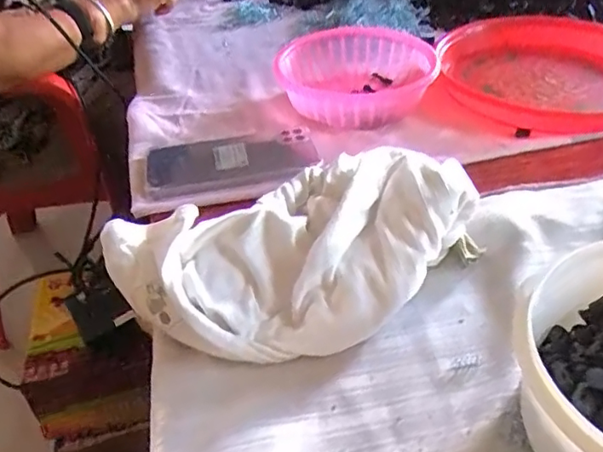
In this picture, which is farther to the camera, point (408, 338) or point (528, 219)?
point (528, 219)

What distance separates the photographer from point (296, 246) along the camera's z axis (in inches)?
15.84

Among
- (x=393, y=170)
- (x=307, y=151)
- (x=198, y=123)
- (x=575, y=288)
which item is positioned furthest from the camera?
(x=198, y=123)

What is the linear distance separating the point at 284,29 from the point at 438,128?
0.529 metres

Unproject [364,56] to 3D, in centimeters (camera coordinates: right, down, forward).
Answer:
(7.8, -20.8, 71.2)

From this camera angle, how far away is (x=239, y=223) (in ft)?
1.369

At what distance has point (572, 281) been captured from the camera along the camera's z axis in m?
0.324

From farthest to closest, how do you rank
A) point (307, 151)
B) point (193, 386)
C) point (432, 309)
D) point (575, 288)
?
point (307, 151)
point (432, 309)
point (193, 386)
point (575, 288)

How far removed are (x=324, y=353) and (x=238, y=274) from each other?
0.275ft

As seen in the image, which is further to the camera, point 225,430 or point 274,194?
point 274,194

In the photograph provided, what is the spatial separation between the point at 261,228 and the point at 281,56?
0.318m

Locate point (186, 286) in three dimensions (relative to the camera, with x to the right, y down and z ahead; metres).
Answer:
(-0.077, 0.040, 0.388)

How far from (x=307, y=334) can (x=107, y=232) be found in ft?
0.550

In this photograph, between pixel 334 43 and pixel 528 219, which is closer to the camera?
pixel 528 219

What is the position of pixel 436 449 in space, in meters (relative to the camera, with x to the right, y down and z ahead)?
(0.076, 0.126, 0.324)

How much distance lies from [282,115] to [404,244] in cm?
31.9

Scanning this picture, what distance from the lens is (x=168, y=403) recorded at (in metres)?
0.361

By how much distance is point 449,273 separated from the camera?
42.8cm

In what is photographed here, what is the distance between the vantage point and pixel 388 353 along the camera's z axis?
38.0 centimetres

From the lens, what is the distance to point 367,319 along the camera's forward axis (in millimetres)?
376

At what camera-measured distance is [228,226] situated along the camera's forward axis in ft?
1.374

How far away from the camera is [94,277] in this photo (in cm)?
86.2

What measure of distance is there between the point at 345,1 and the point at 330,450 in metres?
0.746
